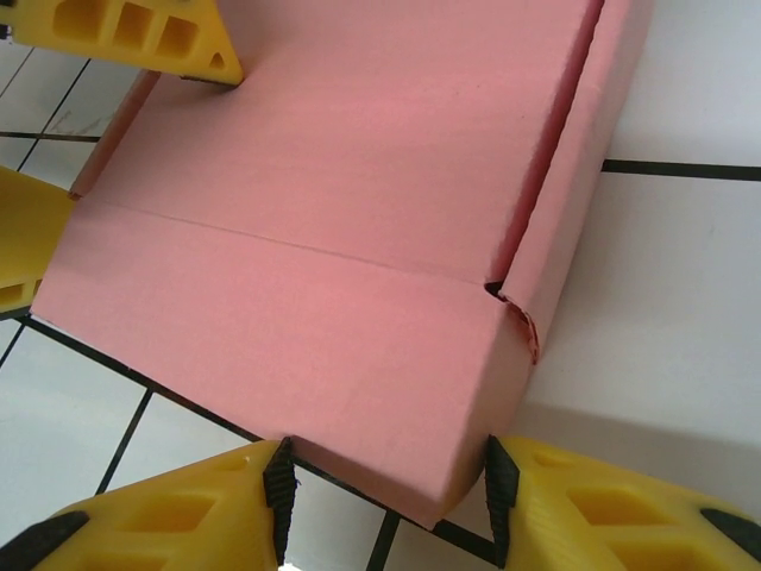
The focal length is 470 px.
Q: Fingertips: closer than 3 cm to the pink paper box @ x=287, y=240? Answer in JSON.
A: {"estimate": false}
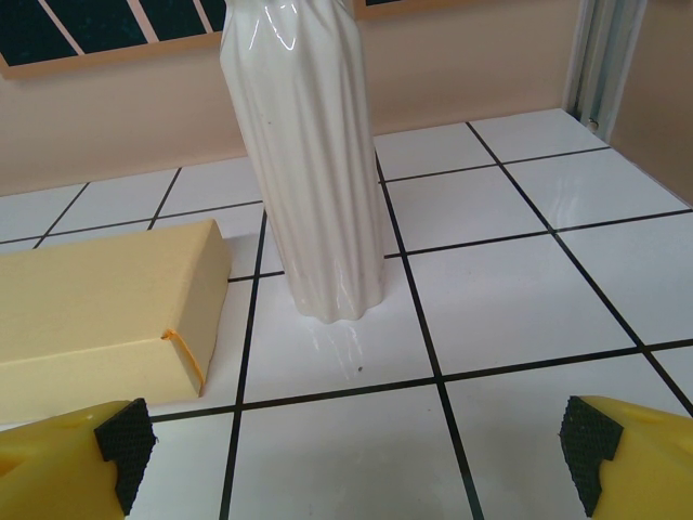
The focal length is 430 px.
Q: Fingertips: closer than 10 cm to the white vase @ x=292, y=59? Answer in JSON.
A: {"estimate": false}
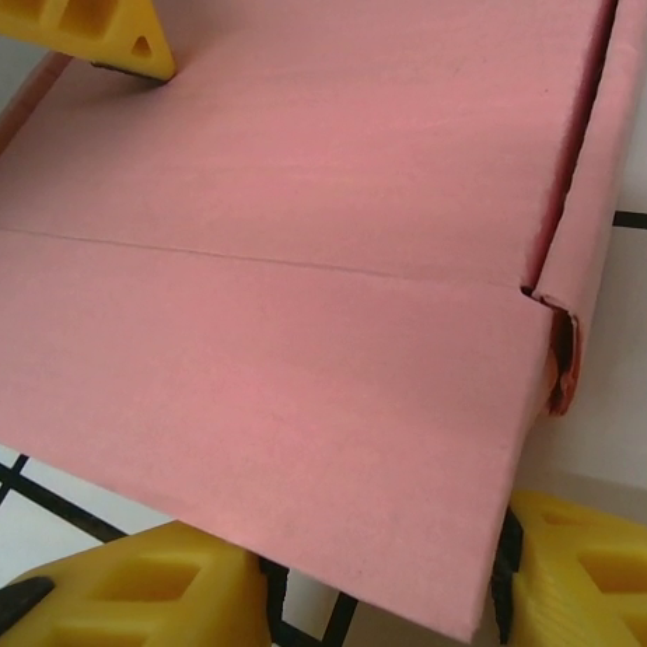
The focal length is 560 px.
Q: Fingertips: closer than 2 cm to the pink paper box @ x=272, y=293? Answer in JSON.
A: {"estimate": false}
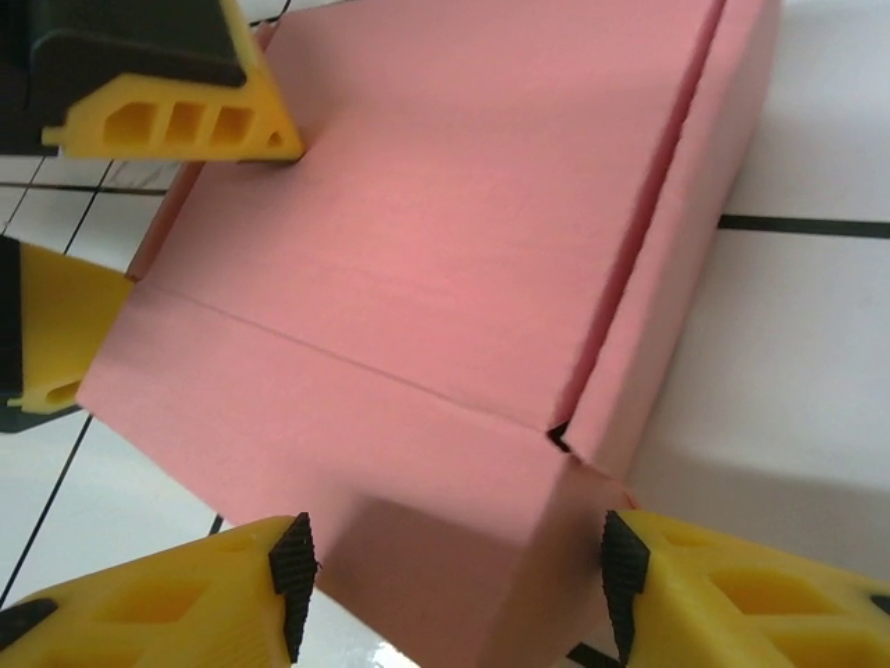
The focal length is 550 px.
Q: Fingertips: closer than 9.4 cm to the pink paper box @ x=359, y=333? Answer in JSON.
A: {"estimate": true}
